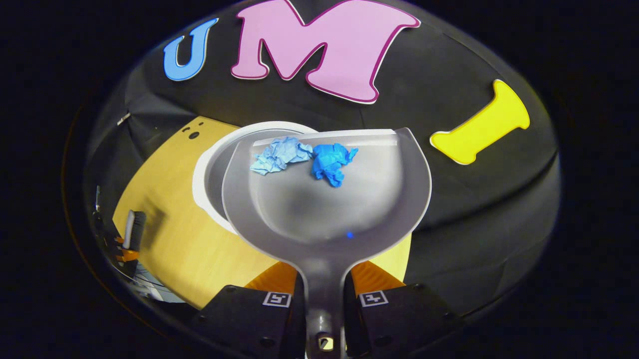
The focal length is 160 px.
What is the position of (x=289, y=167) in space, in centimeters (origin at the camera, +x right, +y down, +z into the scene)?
(-3.8, -2.2, 19.1)

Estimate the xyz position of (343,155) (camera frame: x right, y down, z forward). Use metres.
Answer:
(0.026, -0.036, 0.178)

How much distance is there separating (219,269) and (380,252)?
1.233ft

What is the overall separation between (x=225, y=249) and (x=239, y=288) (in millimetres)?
329

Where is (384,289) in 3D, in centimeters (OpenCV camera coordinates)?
(3.9, 7.3, 7.1)

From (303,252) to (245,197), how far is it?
0.10 m

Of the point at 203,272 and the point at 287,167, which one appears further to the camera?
the point at 203,272

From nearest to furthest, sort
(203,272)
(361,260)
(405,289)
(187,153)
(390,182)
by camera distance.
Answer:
(405,289)
(361,260)
(390,182)
(203,272)
(187,153)

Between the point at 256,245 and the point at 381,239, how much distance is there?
0.357 feet

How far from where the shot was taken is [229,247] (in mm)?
315

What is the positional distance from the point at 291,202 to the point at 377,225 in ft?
0.32

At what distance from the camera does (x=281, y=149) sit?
18.7 centimetres

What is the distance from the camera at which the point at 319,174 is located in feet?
0.59

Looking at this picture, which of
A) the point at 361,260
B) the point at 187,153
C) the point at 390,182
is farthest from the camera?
the point at 187,153

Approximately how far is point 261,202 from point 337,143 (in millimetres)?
118

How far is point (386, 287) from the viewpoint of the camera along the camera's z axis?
72 millimetres

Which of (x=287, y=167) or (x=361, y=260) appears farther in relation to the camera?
(x=287, y=167)

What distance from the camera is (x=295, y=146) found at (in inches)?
7.35

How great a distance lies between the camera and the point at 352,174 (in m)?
0.18

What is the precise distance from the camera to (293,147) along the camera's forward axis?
0.610 ft

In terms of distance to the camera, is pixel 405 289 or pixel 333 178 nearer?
pixel 405 289

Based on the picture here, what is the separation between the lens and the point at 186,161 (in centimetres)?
42.5

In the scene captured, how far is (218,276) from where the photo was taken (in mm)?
261
